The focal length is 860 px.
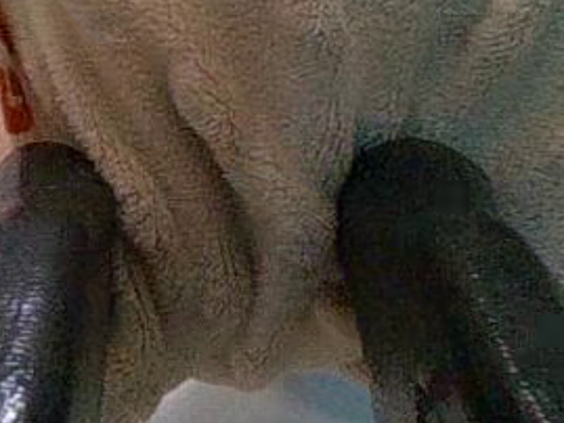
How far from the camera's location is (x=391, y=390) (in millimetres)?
83

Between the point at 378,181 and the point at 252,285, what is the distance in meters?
0.020

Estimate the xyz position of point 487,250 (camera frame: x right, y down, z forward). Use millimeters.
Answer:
(18, 3, 77)

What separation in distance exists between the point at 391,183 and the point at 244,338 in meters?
0.028

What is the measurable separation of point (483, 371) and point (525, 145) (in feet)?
0.126

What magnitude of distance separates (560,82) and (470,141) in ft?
0.037

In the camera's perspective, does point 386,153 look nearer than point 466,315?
No

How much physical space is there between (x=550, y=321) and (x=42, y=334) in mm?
39

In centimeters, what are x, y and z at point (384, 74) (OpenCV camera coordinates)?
(1.1, -1.5, 9.2)

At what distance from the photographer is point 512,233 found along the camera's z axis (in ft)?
0.265

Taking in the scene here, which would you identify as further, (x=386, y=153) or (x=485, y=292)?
(x=386, y=153)

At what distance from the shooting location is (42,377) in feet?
0.203

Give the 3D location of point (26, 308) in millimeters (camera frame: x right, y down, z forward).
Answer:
(-20, 8, 66)

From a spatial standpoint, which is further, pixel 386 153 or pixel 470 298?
pixel 386 153

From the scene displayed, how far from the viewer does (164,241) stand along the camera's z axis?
9.3cm

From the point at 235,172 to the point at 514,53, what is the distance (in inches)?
1.27

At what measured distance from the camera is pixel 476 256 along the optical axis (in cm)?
7.6

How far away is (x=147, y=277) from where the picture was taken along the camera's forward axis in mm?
95

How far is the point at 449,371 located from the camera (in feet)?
0.229

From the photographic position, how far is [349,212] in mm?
91

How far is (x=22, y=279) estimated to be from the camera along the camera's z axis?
0.226ft
